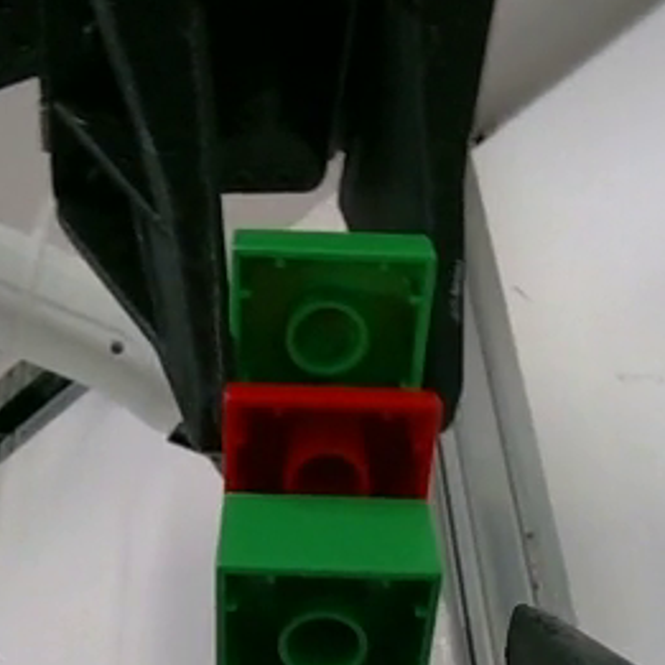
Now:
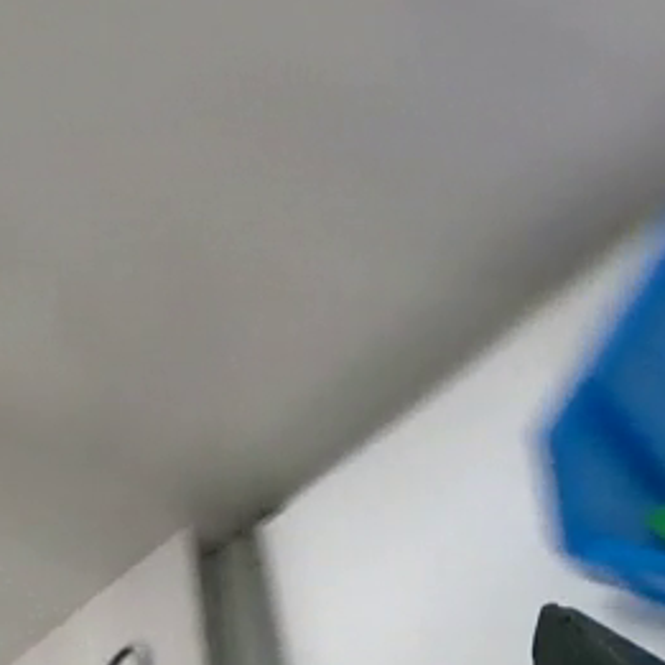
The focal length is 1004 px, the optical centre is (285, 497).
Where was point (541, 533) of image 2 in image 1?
out of view
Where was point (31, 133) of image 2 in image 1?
out of view
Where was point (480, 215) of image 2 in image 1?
out of view
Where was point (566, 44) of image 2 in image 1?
out of view
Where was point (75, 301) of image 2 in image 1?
out of view
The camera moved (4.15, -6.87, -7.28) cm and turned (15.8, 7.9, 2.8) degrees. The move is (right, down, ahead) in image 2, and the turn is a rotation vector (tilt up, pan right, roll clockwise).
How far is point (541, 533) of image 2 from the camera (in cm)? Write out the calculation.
Same point in image 1: out of view, so can't triangulate
Depth by eye ≈ 61.1 cm
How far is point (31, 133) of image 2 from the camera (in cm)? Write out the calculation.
Same point in image 1: out of view, so can't triangulate
Depth by eye ≈ 68.6 cm
